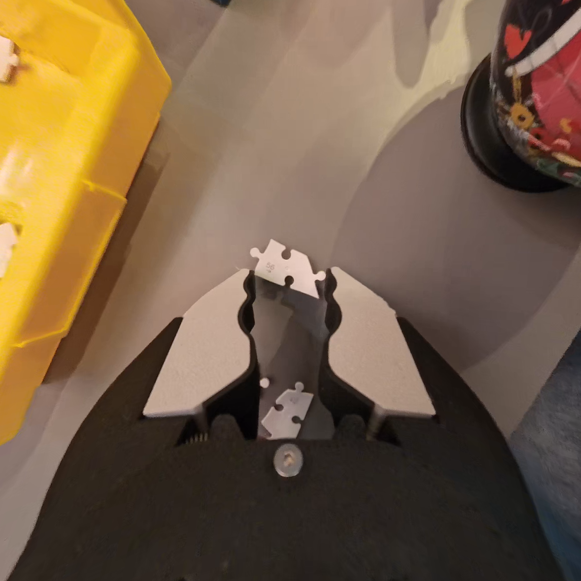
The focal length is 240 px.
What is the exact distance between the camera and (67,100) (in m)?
0.145

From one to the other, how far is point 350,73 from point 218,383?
0.601 ft

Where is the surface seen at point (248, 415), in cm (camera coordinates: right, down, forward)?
(-2.6, 7.9, 15.4)

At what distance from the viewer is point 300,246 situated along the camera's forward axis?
0.152m

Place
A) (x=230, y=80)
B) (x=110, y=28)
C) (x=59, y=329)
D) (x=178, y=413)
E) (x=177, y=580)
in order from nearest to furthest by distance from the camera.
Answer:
(x=177, y=580) → (x=178, y=413) → (x=110, y=28) → (x=59, y=329) → (x=230, y=80)

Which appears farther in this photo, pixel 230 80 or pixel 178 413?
pixel 230 80

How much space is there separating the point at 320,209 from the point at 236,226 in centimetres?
5.4

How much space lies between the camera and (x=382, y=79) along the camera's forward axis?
14.6 centimetres

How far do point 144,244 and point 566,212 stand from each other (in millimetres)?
261

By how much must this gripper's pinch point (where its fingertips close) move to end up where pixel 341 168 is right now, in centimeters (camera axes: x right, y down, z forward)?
(3.1, -6.4, 0.7)

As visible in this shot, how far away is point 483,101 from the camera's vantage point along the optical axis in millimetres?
142

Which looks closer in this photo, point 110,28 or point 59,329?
point 110,28

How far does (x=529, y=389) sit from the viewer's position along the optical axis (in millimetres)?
154

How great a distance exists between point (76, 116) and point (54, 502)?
129mm

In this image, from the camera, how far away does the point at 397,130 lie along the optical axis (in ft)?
0.484

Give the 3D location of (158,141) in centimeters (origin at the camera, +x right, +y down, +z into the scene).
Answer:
(-8.1, -9.1, 14.9)

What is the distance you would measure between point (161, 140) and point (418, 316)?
0.193 meters

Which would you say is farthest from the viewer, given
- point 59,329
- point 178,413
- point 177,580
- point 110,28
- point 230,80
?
point 230,80

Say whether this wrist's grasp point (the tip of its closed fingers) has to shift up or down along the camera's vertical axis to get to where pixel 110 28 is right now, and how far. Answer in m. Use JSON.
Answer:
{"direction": "up", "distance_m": 0.092}

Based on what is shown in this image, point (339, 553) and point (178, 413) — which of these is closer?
point (339, 553)

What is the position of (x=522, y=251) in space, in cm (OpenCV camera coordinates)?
(14.3, -2.4, 15.0)

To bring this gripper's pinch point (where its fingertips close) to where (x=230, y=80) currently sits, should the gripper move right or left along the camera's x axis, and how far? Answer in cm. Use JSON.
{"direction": "left", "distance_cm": 3.6}

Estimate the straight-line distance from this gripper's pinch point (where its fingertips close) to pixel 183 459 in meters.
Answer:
0.106

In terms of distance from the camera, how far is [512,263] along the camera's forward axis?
15.1 cm

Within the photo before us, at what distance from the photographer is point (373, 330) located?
85mm

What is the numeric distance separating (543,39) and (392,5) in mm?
106

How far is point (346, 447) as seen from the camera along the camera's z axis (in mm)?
51
